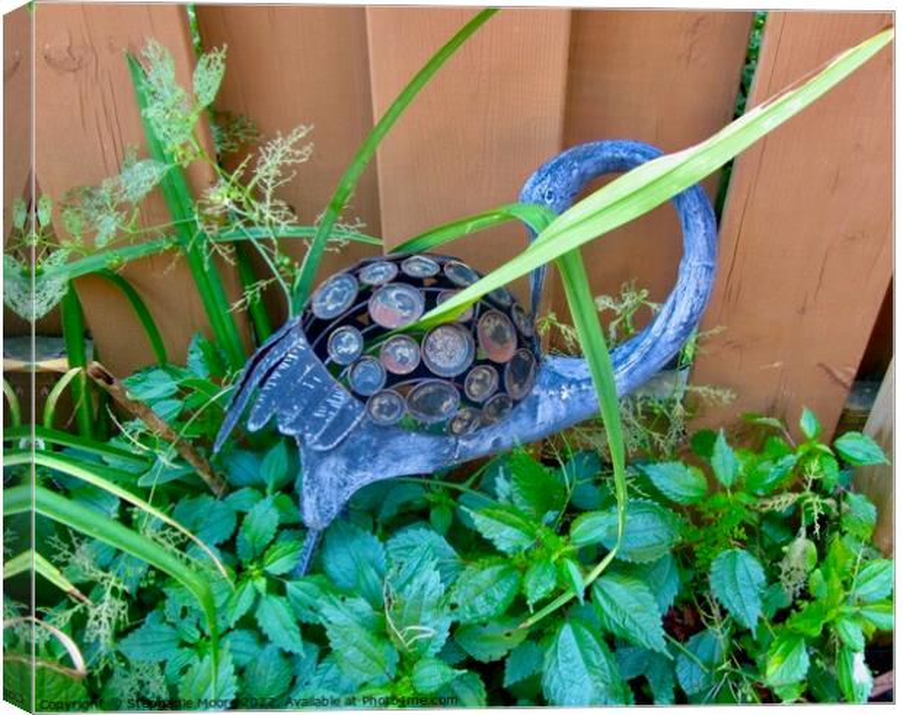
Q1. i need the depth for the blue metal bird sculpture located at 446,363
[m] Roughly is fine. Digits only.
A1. 0.78

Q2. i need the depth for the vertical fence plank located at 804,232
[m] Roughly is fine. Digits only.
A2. 0.92

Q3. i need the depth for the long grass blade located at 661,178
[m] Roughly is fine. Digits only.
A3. 0.68

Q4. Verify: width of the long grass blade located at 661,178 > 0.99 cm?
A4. Yes

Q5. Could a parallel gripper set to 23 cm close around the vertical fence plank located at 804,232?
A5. Yes

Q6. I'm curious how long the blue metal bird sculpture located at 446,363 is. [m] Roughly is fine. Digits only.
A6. 0.36

